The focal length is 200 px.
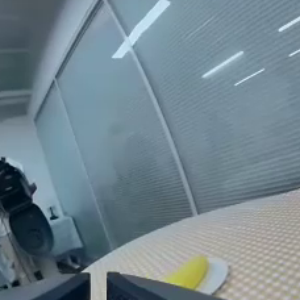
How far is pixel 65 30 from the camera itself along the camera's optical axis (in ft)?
5.681

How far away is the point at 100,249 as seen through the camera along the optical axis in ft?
6.568

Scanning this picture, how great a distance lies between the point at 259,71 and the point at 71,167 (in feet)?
6.345

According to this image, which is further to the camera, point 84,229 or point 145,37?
point 84,229

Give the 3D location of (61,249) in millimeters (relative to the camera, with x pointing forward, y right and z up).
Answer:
(2162, -1093, -1270)

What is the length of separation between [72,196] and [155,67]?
1.770 meters

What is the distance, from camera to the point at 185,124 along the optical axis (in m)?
1.142

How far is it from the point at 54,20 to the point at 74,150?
145.0 cm

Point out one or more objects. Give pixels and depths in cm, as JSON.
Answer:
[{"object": "corn cob", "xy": [194, 271], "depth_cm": 37.3}]

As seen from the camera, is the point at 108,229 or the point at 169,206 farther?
the point at 108,229

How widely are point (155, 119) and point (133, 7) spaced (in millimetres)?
759

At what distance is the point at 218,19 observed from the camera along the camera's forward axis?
2.965 ft

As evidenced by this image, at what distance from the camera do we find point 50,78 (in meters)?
2.079

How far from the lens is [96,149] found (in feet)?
5.665

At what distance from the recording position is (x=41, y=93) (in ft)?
7.646

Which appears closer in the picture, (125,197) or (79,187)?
(125,197)

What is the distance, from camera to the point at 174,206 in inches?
49.83

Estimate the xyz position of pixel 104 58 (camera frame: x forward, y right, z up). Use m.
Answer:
(1.464, -0.321, 0.711)
